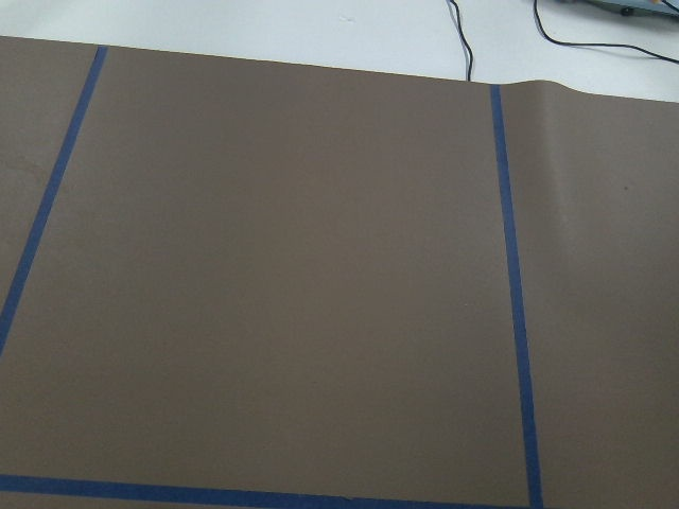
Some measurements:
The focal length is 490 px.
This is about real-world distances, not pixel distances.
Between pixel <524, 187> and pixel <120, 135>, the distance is thirty-eight centimetres.
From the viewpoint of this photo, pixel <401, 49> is sixty-seven centimetres away.
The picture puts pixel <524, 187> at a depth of forty-six centimetres.
